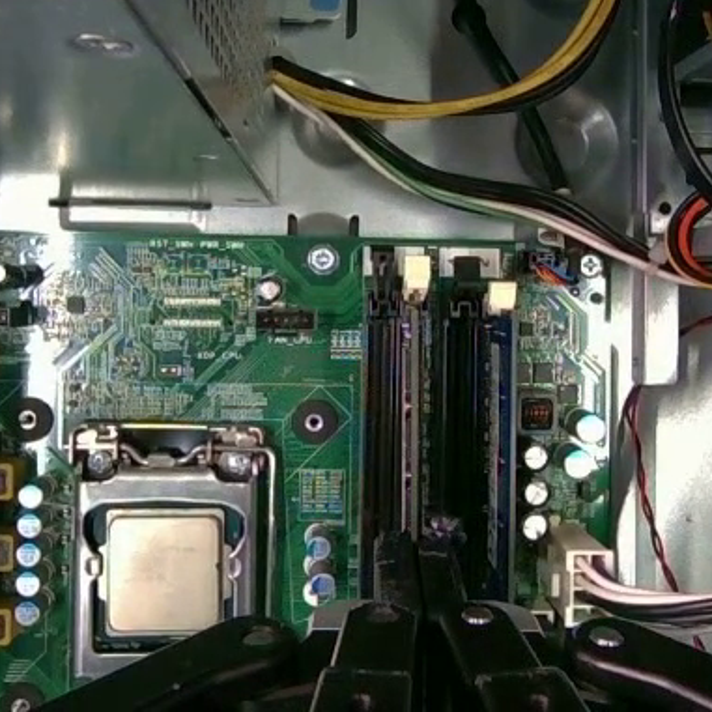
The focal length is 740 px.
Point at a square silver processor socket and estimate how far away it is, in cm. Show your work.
Position in the image: (161, 580)
Opposite edges: (161, 511), (161, 634)
Apparent size = 634 - 511 = 123 px
Physical size: about 3.2 cm
Distance = focal length * physical size / apparent size = 740 * 3.2 / 123 = 19.3 cm
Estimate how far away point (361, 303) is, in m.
0.199
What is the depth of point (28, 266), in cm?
19.5
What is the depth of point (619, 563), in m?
0.206
